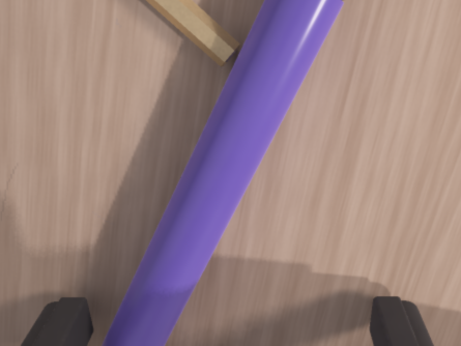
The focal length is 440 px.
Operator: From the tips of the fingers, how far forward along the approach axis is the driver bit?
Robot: 9 mm
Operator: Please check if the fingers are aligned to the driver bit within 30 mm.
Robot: no
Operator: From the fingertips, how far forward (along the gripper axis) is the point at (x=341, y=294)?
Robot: 6 mm
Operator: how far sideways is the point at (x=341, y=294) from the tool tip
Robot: right: 31 mm
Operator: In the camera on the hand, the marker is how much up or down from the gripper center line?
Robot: up: 51 mm
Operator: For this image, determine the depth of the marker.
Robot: 96 mm
